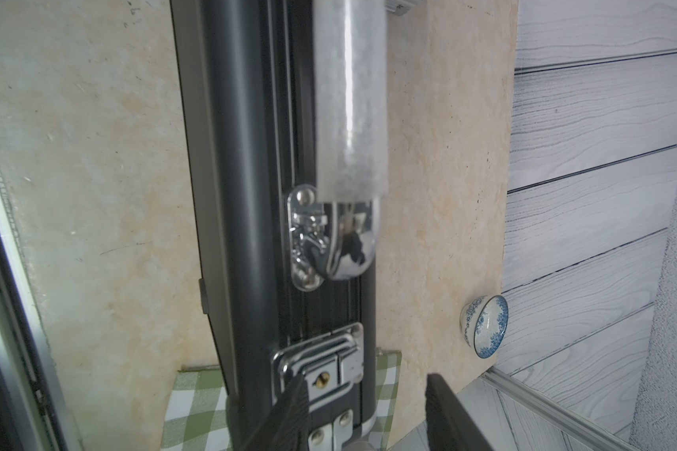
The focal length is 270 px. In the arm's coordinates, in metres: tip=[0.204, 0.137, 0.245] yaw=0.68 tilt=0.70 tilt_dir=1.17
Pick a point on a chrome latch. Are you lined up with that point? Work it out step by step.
Chrome latch: pixel (317, 366)
Where the gripper would land, going straight down: (360, 370)
Offset right in the picture ≈ -0.017 m
Offset up in the picture ≈ 0.008 m
Picture right, in the arm's axes = (cos(yaw), sin(yaw)) = (cos(0.68), sin(0.68)) = (0.778, 0.629)
Picture up, in the arm's axes = (-sin(yaw), cos(yaw)) = (-0.629, 0.778)
Move = offset right × picture right + offset up × picture up = -0.017 × (0.778, 0.629) + 0.008 × (-0.629, 0.778) = (-0.018, -0.004) m
Goal = tip + move = (0.204, 0.137) + (-0.018, -0.004) = (0.186, 0.133) m
Length of the move = √((-0.018)² + (-0.004)²) = 0.018 m
Lined up (within 0.02 m)? 0.018 < 0.02, so yes
